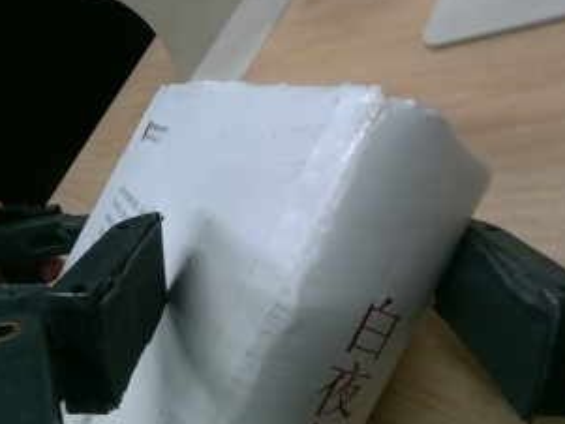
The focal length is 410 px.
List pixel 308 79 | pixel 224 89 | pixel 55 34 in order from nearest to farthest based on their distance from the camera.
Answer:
pixel 224 89 → pixel 308 79 → pixel 55 34

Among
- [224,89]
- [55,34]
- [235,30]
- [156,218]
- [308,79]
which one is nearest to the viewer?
[156,218]

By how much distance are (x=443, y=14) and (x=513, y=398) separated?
157 mm

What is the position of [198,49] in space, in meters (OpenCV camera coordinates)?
(-0.074, -0.141, 0.352)

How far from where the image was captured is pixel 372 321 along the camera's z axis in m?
0.073

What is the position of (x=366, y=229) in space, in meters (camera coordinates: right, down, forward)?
(0.014, 0.003, 0.069)

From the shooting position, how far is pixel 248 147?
3.65 inches

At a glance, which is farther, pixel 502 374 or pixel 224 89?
pixel 224 89

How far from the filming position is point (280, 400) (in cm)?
7.1

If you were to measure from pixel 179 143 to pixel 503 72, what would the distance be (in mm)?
113

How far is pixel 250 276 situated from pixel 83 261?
0.030m

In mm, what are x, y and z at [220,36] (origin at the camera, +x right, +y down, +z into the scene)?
(-55, -154, 357)

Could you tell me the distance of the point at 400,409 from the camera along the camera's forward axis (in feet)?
0.359

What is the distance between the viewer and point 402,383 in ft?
0.369

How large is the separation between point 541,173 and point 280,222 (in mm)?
85

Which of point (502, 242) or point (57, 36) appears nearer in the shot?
point (502, 242)

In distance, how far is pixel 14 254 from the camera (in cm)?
19.5

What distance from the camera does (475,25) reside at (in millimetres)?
158

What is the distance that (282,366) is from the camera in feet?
0.226

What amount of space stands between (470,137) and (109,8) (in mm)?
1115

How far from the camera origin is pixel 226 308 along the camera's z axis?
7.8cm

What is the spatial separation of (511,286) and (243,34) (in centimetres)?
30.6

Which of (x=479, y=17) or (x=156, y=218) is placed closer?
(x=156, y=218)
